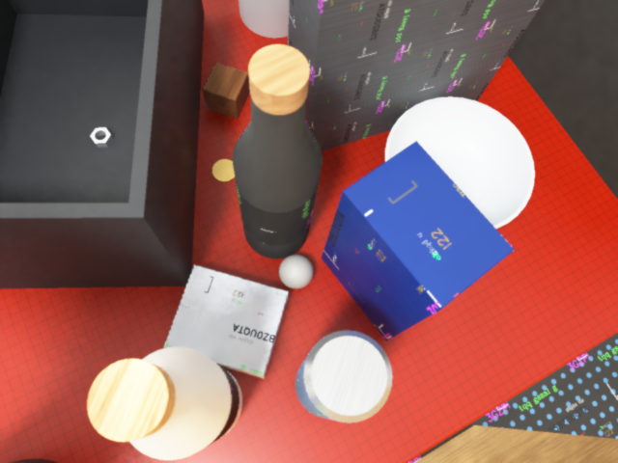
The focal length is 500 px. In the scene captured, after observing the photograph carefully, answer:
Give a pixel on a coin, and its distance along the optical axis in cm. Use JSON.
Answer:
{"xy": [223, 171], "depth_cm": 47.5}

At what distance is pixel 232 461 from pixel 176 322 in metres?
0.119

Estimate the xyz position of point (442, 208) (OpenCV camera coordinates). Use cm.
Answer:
(8.4, -1.4, 31.2)

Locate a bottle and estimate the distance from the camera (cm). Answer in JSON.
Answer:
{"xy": [277, 155], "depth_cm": 29.3}

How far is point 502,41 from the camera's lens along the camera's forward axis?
42.2 cm

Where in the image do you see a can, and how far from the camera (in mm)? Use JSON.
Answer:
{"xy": [345, 377], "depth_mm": 292}

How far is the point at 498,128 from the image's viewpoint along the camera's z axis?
18.76 inches

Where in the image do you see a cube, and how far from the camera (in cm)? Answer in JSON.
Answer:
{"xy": [226, 90], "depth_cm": 46.9}

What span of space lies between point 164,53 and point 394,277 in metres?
0.215

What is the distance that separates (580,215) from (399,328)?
0.792 ft

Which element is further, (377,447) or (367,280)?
(377,447)

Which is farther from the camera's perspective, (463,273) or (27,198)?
(27,198)

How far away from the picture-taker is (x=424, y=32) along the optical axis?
0.368 m

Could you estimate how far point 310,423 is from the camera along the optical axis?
0.408 m

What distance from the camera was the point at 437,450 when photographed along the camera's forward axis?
1136mm

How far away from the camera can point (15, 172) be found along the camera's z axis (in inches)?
18.10

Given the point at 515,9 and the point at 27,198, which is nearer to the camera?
the point at 515,9

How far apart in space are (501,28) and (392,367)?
29.4 centimetres

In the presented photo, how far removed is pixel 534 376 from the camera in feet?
1.419

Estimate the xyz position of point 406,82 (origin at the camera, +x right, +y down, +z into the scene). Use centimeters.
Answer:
(8.3, -12.8, 42.6)

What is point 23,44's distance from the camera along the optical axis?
0.506 meters
